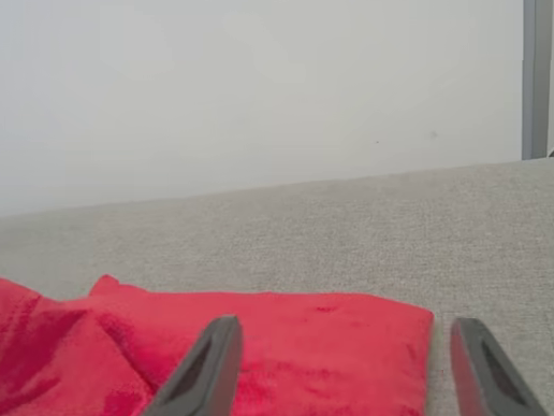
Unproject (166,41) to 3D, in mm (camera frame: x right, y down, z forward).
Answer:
(-121, -185, 616)

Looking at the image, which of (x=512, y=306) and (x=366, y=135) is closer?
(x=512, y=306)

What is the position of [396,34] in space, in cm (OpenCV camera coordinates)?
(12.4, -17.9, 54.6)

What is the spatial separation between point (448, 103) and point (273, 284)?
352mm

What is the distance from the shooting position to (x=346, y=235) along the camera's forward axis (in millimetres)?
349

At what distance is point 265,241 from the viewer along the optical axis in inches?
14.45

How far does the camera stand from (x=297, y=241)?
357mm

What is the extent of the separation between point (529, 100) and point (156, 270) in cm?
43.4

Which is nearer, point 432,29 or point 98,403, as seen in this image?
point 98,403

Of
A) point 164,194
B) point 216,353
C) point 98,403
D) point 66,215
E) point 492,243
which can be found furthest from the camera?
point 164,194

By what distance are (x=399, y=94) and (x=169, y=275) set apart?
34.6 cm

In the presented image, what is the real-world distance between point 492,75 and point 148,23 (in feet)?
1.24

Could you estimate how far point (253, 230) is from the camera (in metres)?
0.39

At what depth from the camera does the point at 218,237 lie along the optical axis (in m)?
0.39

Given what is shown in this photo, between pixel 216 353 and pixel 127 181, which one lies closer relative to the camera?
pixel 216 353

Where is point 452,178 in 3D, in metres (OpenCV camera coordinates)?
(0.133, -0.022, 0.390)

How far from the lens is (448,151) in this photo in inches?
23.45

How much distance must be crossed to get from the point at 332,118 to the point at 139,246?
296 millimetres

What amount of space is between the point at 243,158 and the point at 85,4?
0.24 metres

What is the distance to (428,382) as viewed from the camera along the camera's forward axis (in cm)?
22.9

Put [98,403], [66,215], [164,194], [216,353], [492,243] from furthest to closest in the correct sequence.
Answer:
[164,194]
[66,215]
[492,243]
[98,403]
[216,353]

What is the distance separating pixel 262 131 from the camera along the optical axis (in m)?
0.64

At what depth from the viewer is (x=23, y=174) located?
77.2 cm
